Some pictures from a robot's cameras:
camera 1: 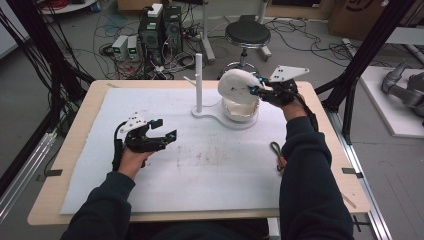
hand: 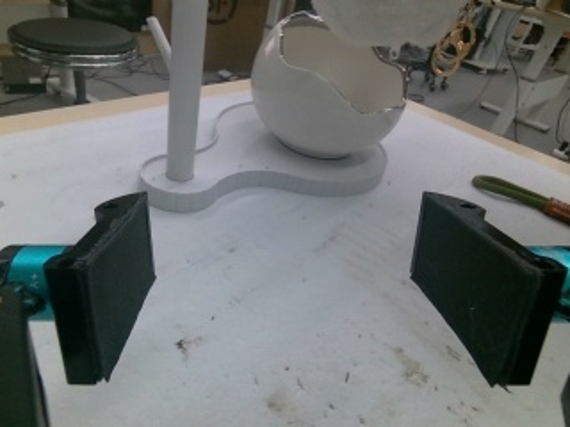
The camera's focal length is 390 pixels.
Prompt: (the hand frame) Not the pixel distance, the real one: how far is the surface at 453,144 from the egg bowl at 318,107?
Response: 273mm.

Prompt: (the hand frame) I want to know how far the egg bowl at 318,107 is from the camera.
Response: 298mm.

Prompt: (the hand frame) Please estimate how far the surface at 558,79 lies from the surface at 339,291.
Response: 3398mm.

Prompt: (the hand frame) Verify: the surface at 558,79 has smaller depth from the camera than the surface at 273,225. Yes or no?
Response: No.

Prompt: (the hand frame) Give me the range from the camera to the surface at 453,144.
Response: 500mm.

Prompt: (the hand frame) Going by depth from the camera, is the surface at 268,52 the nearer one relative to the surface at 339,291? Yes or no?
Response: No.

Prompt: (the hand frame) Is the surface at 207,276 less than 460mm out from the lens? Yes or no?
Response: Yes.

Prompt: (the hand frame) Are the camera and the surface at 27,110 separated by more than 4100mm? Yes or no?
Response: No.

